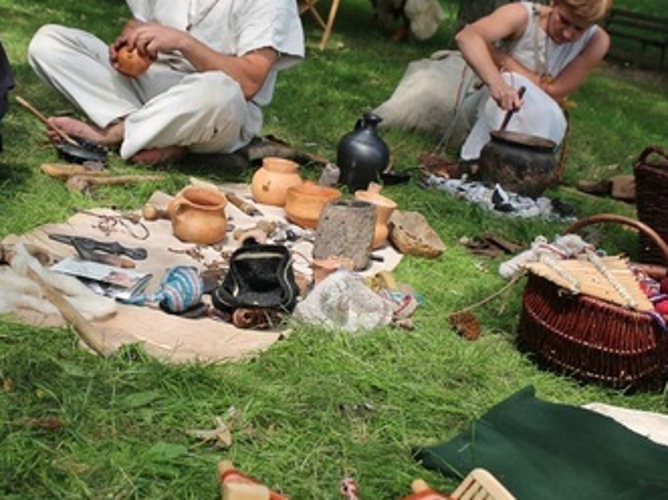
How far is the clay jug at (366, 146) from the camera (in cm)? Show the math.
Endpoints: (364, 113), (363, 189)
True size ≈ 35.8 cm
Size in the image = √((364 − 363)² + (189 − 113)²) = 76 px
Focal length ≈ 1080 px
Depth = focal length × true size ÷ size in the image = 1080 × 35.8 ÷ 76 = 508.7 cm
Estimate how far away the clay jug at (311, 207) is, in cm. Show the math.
Endpoints: (289, 188), (335, 201)
True size ≈ 19.3 cm
Size in the image = √((335 − 289)² + (201 − 188)²) = 48 px
Depth = focal length × true size ÷ size in the image = 1080 × 19.3 ÷ 48 = 434.2 cm
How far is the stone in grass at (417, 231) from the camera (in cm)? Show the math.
Endpoints: (389, 240), (442, 240)
True size ≈ 21.8 cm
Size in the image = 442 − 389 = 53 px
Depth = focal length × true size ÷ size in the image = 1080 × 21.8 ÷ 53 = 444.2 cm
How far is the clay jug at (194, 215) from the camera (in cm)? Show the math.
Endpoints: (199, 183), (199, 245)
True size ≈ 23.1 cm
Size in the image = 245 − 183 = 62 px
Depth = focal length × true size ÷ size in the image = 1080 × 23.1 ÷ 62 = 402.4 cm
